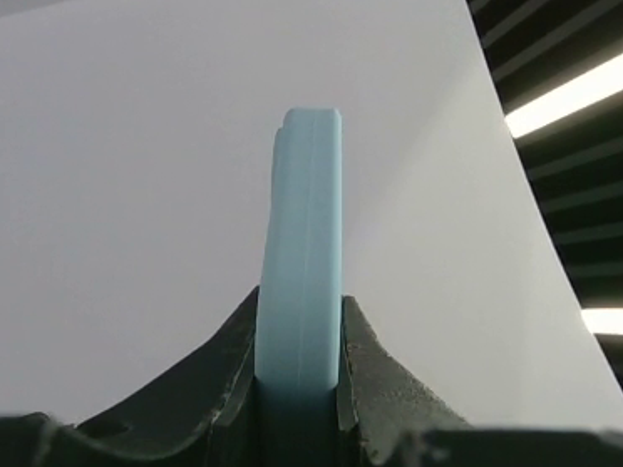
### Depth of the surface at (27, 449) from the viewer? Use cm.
3.4 centimeters.

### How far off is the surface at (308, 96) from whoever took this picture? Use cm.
85.1 centimeters.

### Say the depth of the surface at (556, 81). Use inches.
101.9 inches.

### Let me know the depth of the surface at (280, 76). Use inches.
33.2 inches.

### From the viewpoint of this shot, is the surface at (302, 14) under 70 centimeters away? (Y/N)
N.

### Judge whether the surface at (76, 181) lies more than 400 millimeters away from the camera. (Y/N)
Y.

